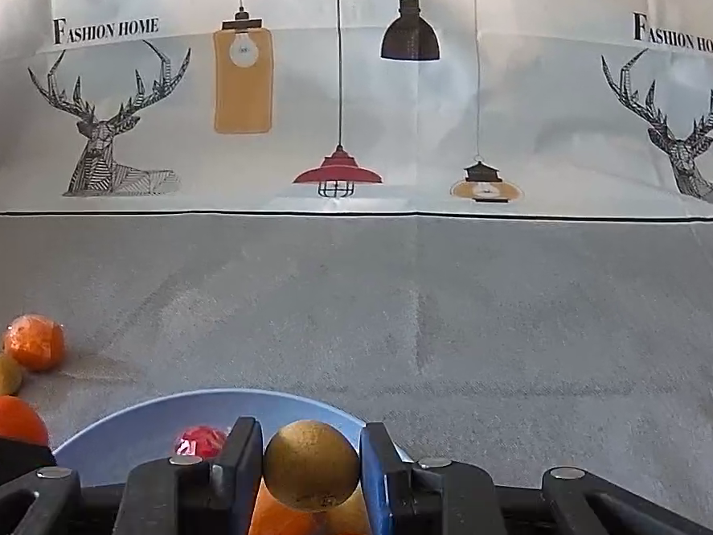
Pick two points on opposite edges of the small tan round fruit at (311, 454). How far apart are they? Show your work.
True size ≈ 2.2 cm
Edges: (311, 421), (311, 512)
Apparent size = 512 - 421 = 91 px
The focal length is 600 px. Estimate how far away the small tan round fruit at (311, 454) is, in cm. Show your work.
Depth = focal length · true size / apparent size = 600 · 2.2 / 91 = 14.5 cm
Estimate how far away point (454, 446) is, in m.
0.30
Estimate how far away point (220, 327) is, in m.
0.40
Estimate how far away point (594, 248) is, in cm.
44.6
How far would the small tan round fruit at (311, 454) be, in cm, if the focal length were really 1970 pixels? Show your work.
Depth = focal length · true size / apparent size = 1970 · 2.2 / 91 = 47.6 cm
